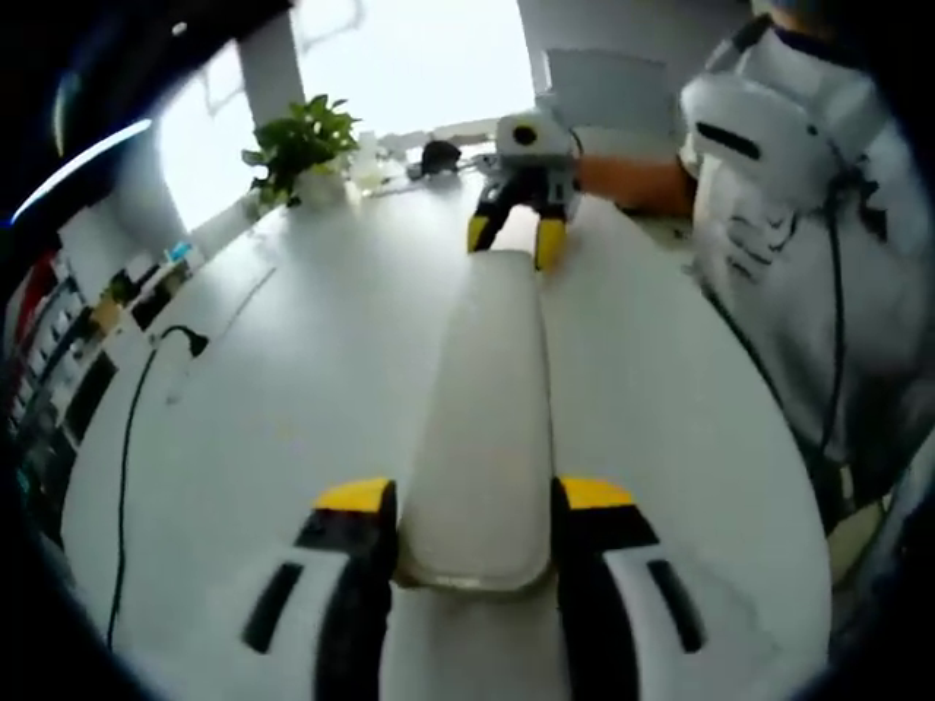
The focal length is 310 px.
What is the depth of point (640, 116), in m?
1.43
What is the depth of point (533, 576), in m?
0.09
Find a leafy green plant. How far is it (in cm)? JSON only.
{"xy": [303, 143], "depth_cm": 61.8}
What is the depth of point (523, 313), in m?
0.18
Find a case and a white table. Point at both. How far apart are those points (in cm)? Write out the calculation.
Case: pixel (482, 418), depth ≈ 13.7 cm
White table: pixel (278, 438), depth ≈ 17.9 cm
Offset in the image plane ≈ 14.8 cm
Depth offset = 17.9 - 13.7 = 4.2 cm
Total distance = √(offset in the image plane² + depth offset²) = √(14.8² + 4.2²) = 15.4 cm
